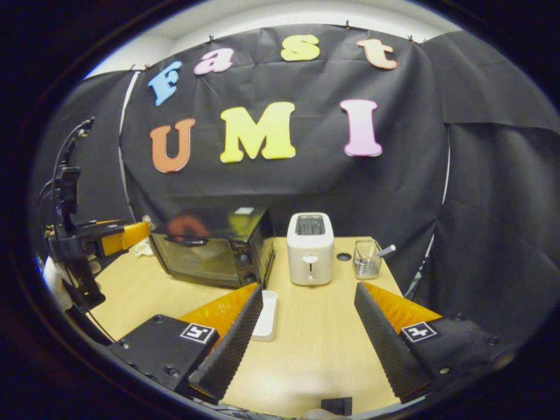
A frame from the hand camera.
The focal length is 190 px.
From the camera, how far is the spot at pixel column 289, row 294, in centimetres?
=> 46.1
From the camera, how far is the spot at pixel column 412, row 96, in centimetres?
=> 54.1
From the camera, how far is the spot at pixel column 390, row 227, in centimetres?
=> 77.1
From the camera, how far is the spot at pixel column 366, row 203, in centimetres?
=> 76.4
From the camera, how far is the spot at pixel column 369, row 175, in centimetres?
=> 72.4
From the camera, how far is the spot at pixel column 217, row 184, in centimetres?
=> 87.1
